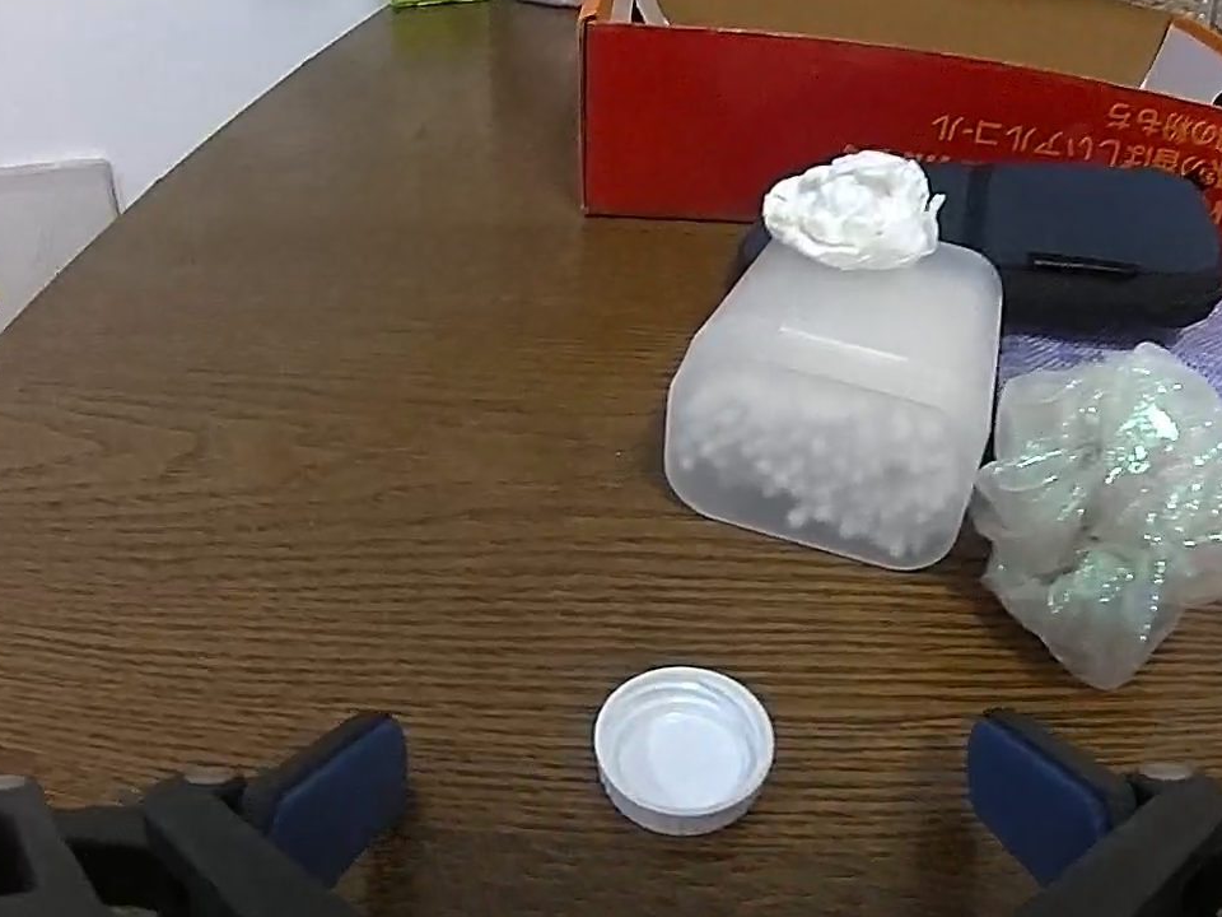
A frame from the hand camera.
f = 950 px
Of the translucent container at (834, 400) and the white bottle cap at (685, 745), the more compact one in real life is the white bottle cap.
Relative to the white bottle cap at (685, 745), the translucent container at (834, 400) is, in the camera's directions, 1.1 inches right, 2.4 inches up and 1.0 inches forward.
